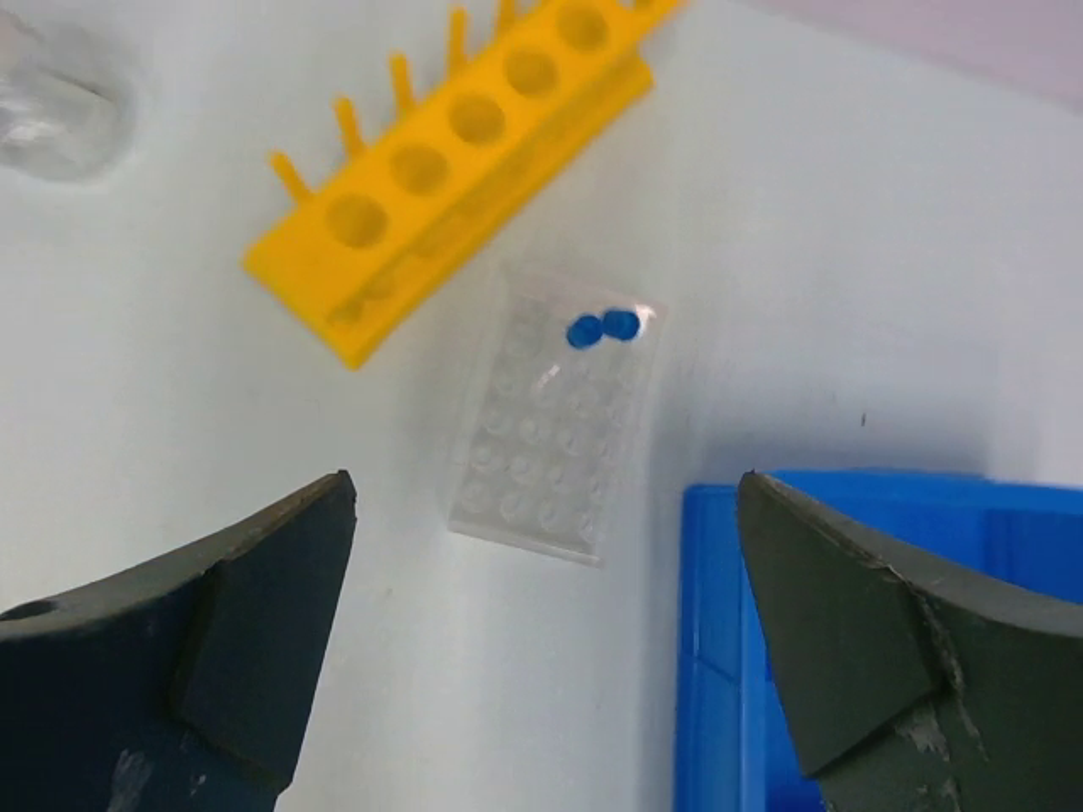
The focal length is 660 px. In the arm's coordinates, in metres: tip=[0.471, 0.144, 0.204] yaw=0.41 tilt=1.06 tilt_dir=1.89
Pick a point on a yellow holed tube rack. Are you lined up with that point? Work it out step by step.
Yellow holed tube rack: at (366, 244)
Spot straight below the gripper: (489, 505)
Gap right in the picture ≈ -0.054 m
Gap up in the picture ≈ 0.097 m
Picture right, in the arm's axes = (cos(yaw), sin(yaw)) = (cos(0.41), sin(0.41)) = (0.917, 0.399)
Picture up, in the arm's axes = (-sin(yaw), cos(yaw)) = (-0.399, 0.917)
Move = gap right · picture right + gap up · picture up = -0.054 · (0.917, 0.399) + 0.097 · (-0.399, 0.917) = (-0.088, 0.067) m
New position = tip + move = (0.471, 0.144) + (-0.088, 0.067) = (0.383, 0.211) m
Distance to move = √((-0.088)² + 0.067²) = 0.111 m
Lined up (within 0.02 m)? 0.111 ≥ 0.02, so no
